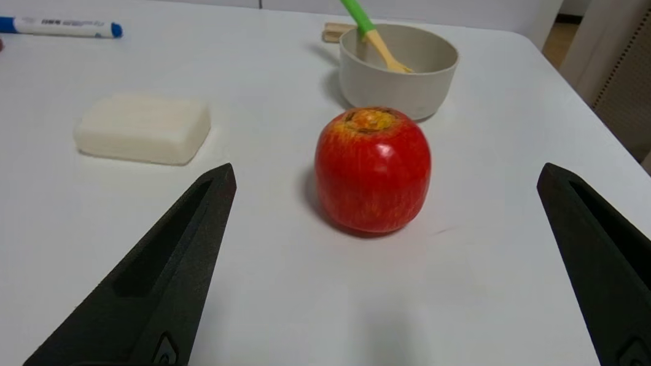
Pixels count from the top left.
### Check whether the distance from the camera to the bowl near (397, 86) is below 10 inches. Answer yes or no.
No

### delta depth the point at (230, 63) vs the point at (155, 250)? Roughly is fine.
About 15 inches

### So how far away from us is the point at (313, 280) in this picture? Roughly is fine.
About 9 inches

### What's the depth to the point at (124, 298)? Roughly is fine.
About 3 inches

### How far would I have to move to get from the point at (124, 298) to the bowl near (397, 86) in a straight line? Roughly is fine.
About 12 inches

